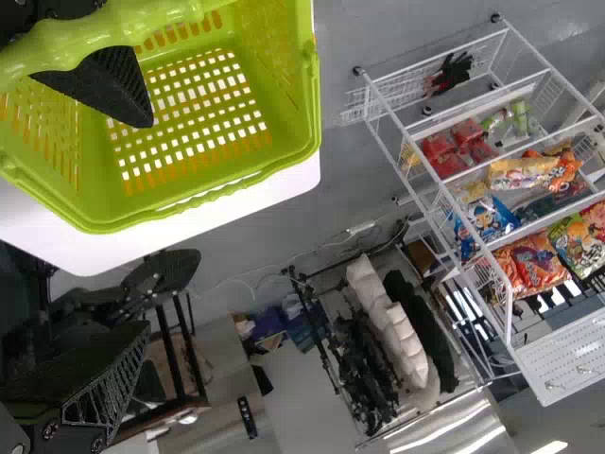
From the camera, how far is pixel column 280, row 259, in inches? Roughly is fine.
124 inches from the camera.
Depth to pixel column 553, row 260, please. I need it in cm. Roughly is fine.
Roughly 139 centimeters from the viewpoint.
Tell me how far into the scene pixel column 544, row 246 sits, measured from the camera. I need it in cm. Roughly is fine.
Roughly 141 centimeters from the viewpoint.
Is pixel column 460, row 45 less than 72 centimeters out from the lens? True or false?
false
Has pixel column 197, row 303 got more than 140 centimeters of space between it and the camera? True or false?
true
